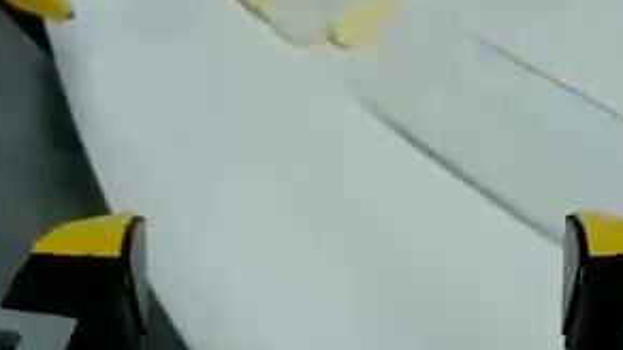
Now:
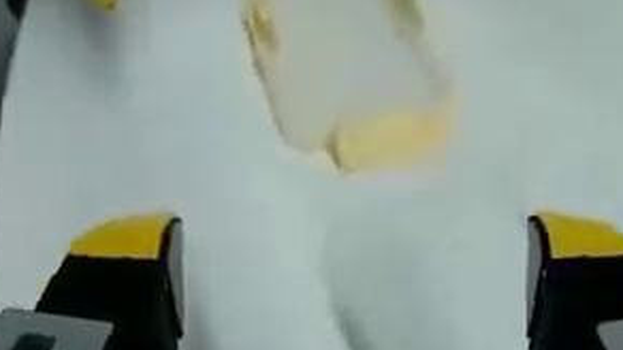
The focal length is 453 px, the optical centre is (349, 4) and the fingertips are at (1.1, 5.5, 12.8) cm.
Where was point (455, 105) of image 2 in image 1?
out of view
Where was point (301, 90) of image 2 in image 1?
[293, 12]
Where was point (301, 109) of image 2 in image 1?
[297, 23]
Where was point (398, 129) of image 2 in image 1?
[370, 16]
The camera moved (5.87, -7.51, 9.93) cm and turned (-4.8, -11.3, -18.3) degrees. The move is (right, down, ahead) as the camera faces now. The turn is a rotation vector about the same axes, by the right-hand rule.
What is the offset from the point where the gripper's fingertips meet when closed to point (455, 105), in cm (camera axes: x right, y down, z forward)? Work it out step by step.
Same point in image 1: out of view, so can't triangulate
Estimated depth ≈ 27.0 cm
Right of the camera ≈ 6.5 cm
Down from the camera ≈ 6.2 cm
Offset = (right, down, depth) − fingertips = (6.5, 6.2, 27.0) − (1.1, 5.5, 12.8) = (5.4, 0.7, 14.2) cm
Between the fingers? no
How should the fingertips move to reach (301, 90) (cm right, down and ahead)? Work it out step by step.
Same point in image 1: (293, 12)
Lens distortion: small
Without the rotation = (293, 12) rotated by (4.8, 11.3, 18.3) degrees = (388, -29)
Shift in y = -29 − 90 = -119 px
Pixels from centre = -29 − 4 = -33 px
Depth = (focal length × move down − pixels from centre × move ahead) ÷ shift = (453 × (-7.51) − (-33) × 9.93) ÷ (-119) = (-3402.03 − (-327.69)) ÷ (-119) = -3074.34 ÷ (-119) = 25.8 cm
Right of the camera = (x − centre x) × depth ÷ focal length = (301 − 349) × 25.8 ÷ 453 = -2.7 cm
Down from the camera = (y − centre y) × depth ÷ focal length = (90 − 4) × 25.8 ÷ 453 = 4.9 cm
Offset = (right, down, depth) − fingertips = (-2.7, 4.9, 25.8) − (1.1, 5.5, 12.8) = (-3.8, -0.6, 13.0) cm
Between the fingers? no
